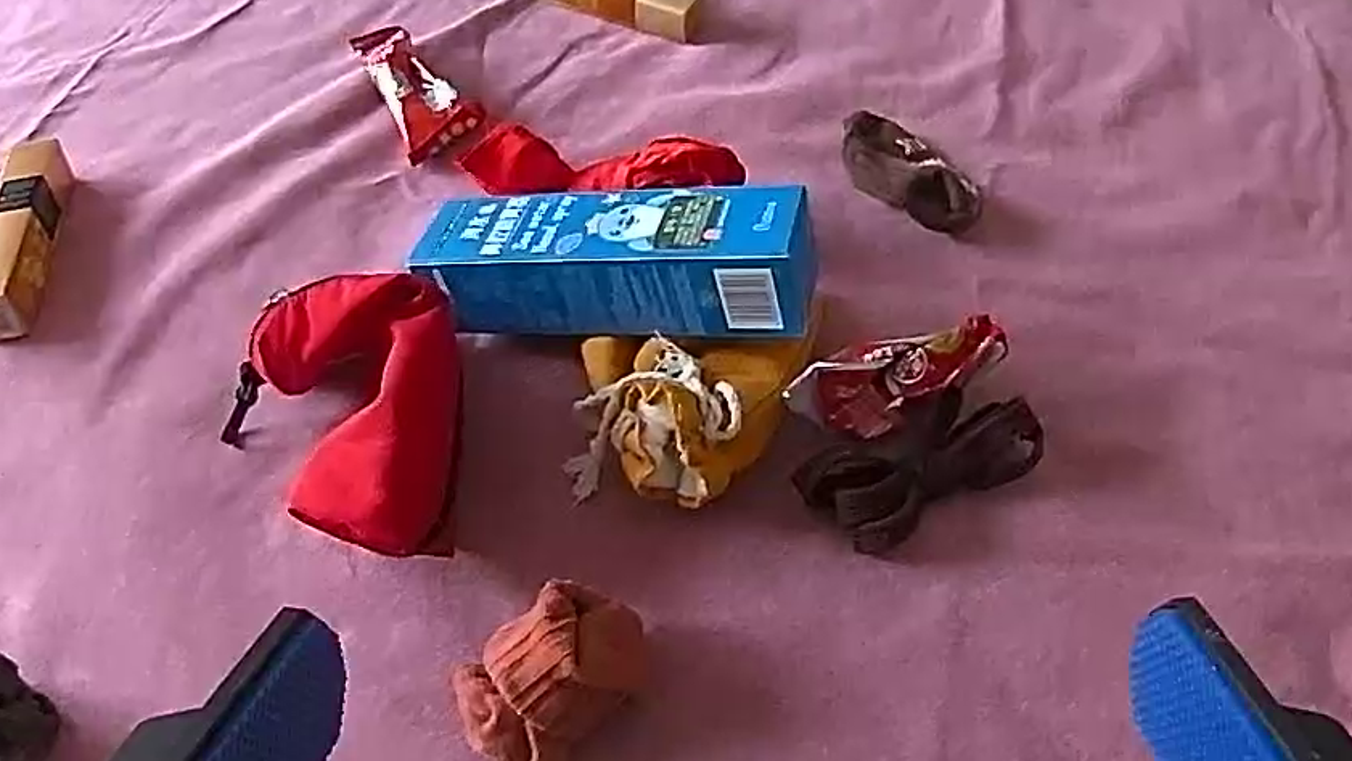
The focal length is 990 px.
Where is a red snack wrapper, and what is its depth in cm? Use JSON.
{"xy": [854, 391], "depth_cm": 41.5}
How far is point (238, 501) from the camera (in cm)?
39.8
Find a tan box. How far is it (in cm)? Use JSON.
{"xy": [32, 189], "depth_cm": 45.8}
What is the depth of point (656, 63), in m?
0.59
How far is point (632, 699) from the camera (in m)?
0.36
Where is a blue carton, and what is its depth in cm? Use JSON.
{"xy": [721, 261], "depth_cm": 38.7}
